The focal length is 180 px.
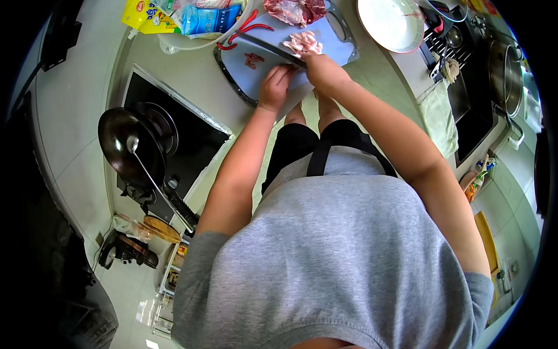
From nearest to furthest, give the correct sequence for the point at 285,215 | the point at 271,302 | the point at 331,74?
1. the point at 271,302
2. the point at 285,215
3. the point at 331,74

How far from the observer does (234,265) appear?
166 mm

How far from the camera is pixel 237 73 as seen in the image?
0.408 meters

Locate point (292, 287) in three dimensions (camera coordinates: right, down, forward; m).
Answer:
(0.016, 0.108, 0.144)

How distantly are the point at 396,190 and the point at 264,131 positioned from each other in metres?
0.309

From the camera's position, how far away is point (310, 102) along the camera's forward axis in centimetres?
121.9

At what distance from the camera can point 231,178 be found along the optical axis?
13.76 inches

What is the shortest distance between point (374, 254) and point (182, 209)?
0.501 meters

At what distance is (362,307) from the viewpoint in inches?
4.31

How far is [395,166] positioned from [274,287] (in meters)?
0.265

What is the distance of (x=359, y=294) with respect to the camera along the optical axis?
4.70 inches

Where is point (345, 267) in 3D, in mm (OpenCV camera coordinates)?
(63, 85, 136)

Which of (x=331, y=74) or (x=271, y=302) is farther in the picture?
(x=331, y=74)

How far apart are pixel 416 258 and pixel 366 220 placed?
0.071m

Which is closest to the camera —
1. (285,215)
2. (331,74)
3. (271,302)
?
(271,302)

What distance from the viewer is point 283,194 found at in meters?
0.218

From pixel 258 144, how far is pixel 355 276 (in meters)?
0.322

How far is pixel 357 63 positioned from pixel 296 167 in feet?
3.465

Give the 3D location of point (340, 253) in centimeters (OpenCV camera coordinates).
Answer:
(6.0, 7.5, 14.6)

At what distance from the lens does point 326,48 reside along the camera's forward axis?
0.354 metres

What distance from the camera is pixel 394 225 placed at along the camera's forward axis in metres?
0.145

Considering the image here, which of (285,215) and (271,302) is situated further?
(285,215)
